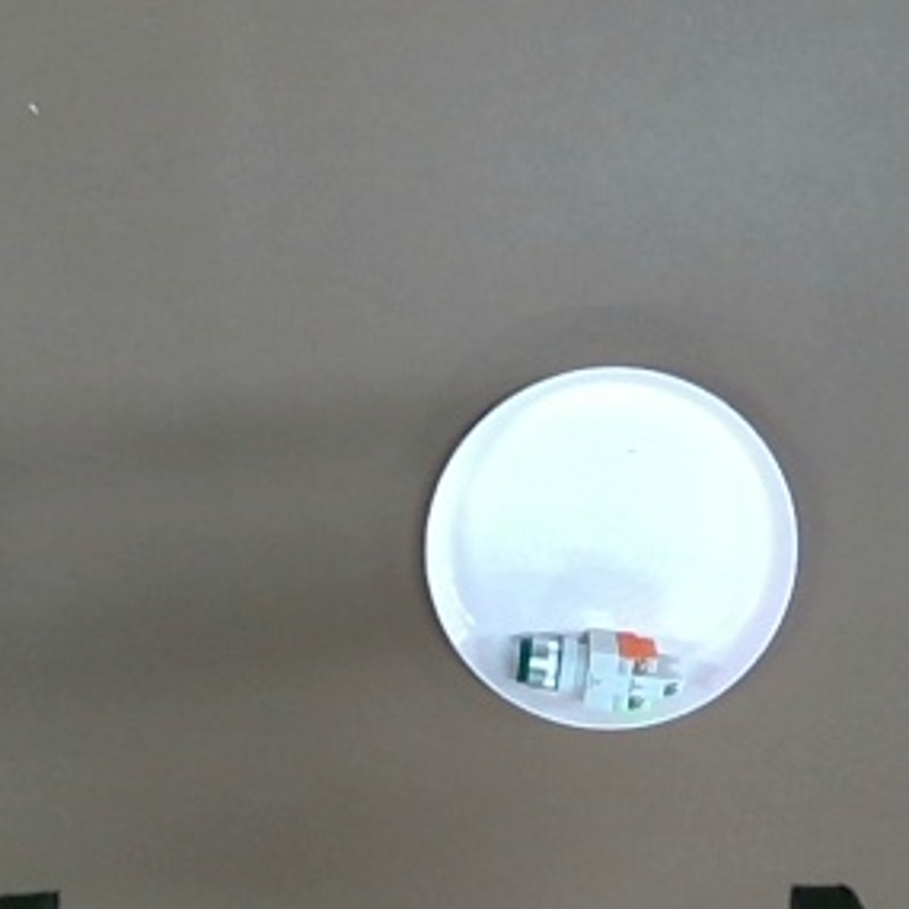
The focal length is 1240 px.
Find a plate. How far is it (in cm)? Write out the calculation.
Position in the image: (610, 499)
Edge pixels: (425, 548), (795, 548)
Apparent span = 795 − 425 = 370 px
Physical span ≈ 18.5 cm
Depth = focal length × physical span ÷ apparent span = 1240 × 18.5 ÷ 370 = 62.0 cm
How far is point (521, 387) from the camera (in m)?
0.620
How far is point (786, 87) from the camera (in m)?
0.594
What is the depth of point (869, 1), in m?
0.587
